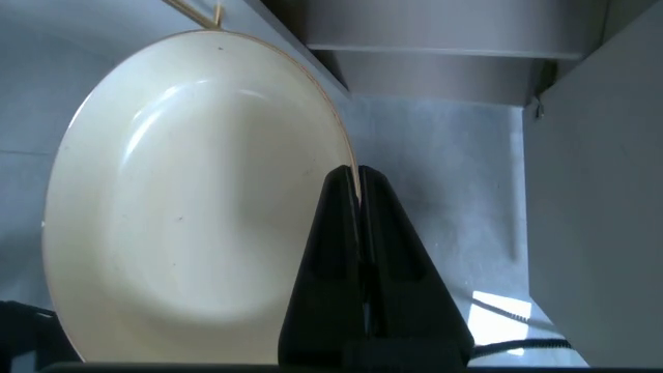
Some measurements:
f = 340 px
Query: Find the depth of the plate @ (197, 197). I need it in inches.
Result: 6.5 inches
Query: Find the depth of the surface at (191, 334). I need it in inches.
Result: 6.0 inches
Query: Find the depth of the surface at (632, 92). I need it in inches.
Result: 12.9 inches
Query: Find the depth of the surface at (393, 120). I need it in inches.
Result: 35.9 inches
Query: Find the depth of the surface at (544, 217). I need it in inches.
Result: 23.5 inches
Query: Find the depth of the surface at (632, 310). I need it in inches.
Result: 13.4 inches
